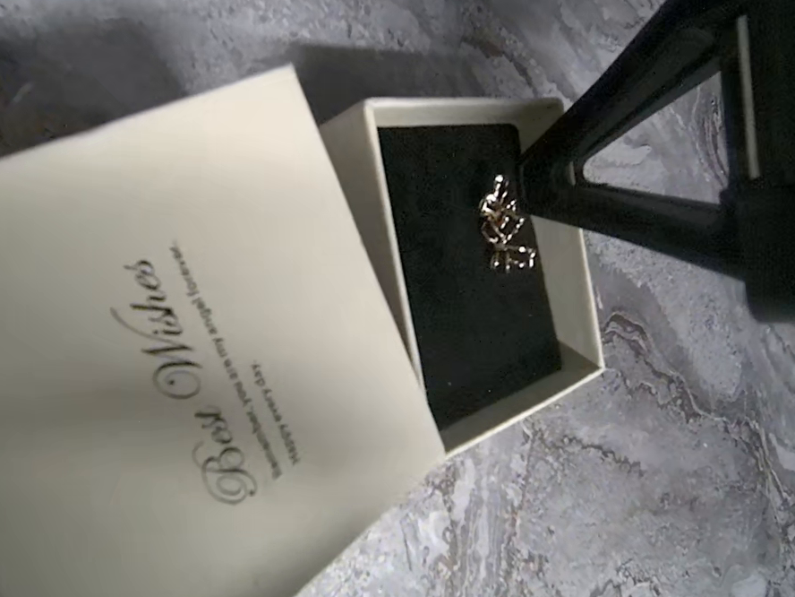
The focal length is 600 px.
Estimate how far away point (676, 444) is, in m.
0.261
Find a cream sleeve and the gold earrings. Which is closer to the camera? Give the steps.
Cream sleeve: at (96, 404), depth ≈ 8.6 cm
Gold earrings: at (504, 235), depth ≈ 17.5 cm
Compare the depths: 8.6 < 17.5
Closer to the camera: cream sleeve
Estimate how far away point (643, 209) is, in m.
0.153
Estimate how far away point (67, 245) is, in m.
0.085
